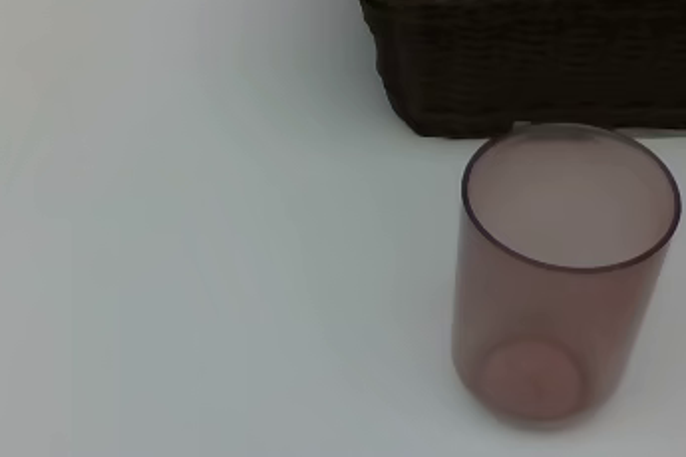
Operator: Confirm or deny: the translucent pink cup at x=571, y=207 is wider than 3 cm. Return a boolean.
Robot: True
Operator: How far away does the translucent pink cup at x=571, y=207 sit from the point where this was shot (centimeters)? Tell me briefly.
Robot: From the lens, the translucent pink cup at x=571, y=207 is about 40.8 cm away.
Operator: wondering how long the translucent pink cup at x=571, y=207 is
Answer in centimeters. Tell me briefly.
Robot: A ruler laid along the translucent pink cup at x=571, y=207 would read about 10.3 cm.
